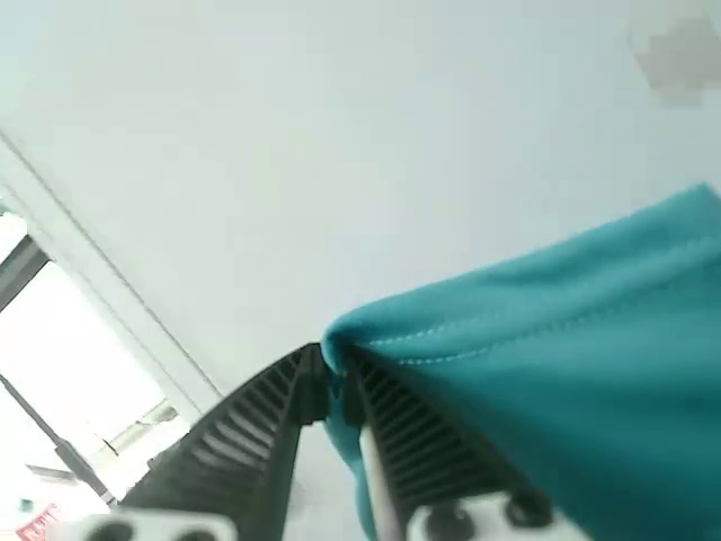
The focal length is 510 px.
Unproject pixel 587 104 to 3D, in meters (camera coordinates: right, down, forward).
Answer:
(0.149, -0.109, 0.332)

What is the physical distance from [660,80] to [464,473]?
32.3 centimetres

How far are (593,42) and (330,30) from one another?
0.17 m

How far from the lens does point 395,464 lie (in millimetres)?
90

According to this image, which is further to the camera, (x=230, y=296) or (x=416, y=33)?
(x=230, y=296)

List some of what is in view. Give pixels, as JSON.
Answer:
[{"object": "teal shirt", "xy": [563, 361]}]

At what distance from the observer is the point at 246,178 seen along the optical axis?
15.67 inches

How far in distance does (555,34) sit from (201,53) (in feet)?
0.80

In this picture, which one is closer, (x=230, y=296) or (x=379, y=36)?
(x=379, y=36)

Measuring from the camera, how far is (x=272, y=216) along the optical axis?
40.7cm

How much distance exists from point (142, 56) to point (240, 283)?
0.620 ft

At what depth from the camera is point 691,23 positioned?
299 mm

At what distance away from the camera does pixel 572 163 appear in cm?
34.8

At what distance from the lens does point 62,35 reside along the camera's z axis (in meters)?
0.38

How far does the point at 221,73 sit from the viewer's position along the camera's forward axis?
37.3 cm

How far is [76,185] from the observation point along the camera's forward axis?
0.43 meters

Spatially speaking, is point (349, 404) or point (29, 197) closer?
point (349, 404)

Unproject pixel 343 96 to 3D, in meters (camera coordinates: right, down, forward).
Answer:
(-0.011, -0.125, 0.363)
